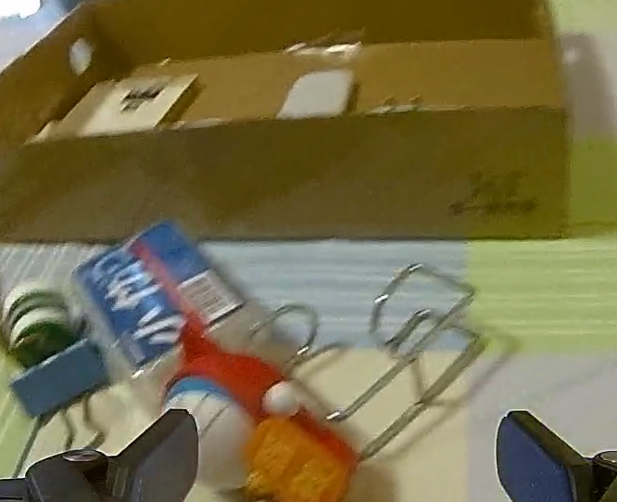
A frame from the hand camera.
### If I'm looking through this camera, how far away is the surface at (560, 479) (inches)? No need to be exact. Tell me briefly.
From the viewpoint of this photo, the surface at (560, 479) is 4in away.

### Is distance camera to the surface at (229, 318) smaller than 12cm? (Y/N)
N

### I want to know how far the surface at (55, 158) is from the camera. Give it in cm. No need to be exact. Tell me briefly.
In camera coordinates, the surface at (55, 158) has a depth of 32cm.

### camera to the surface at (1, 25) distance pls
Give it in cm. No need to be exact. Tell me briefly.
The depth of the surface at (1, 25) is 72cm.

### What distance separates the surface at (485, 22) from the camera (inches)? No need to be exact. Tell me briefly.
The camera is separated from the surface at (485, 22) by 17in.

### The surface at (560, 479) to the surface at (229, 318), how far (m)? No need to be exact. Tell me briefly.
Between the surface at (560, 479) and the surface at (229, 318), the distance is 0.17m.

